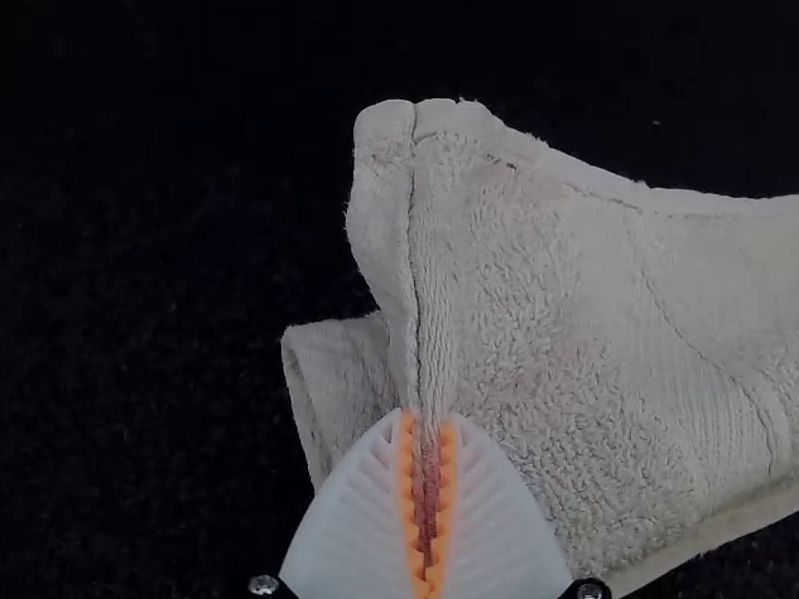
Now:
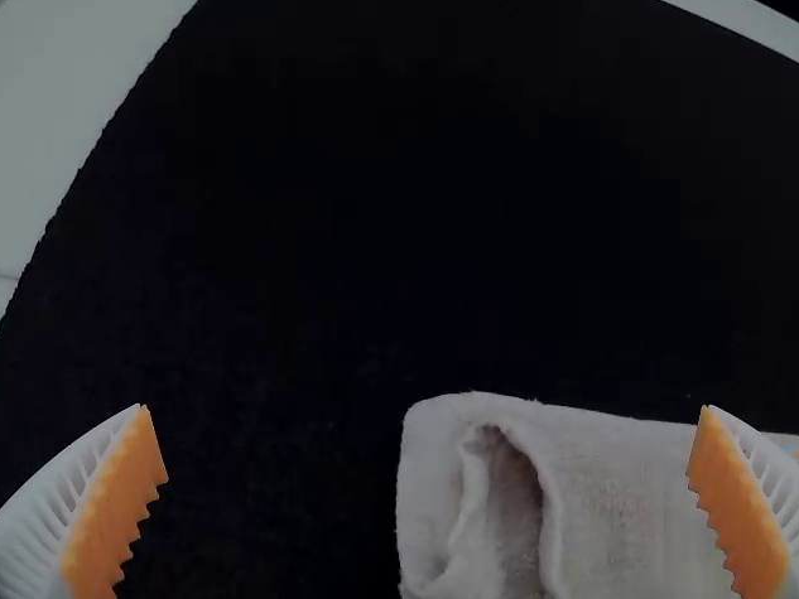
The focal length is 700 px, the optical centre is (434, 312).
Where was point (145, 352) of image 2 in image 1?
out of view
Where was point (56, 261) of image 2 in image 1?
out of view
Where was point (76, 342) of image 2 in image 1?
out of view
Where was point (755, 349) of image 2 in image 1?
[716, 54]
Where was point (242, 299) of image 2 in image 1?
[38, 187]
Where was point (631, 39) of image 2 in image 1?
out of view
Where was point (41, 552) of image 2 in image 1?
on the gripper
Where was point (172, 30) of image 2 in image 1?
out of view
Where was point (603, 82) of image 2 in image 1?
out of view
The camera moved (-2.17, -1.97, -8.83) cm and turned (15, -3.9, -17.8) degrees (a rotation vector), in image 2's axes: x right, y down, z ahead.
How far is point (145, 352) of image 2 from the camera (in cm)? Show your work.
Same point in image 1: out of view, so can't triangulate
Depth ≈ 26.3 cm
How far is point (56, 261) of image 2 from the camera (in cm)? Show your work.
Same point in image 1: out of view, so can't triangulate
Depth ≈ 27.7 cm
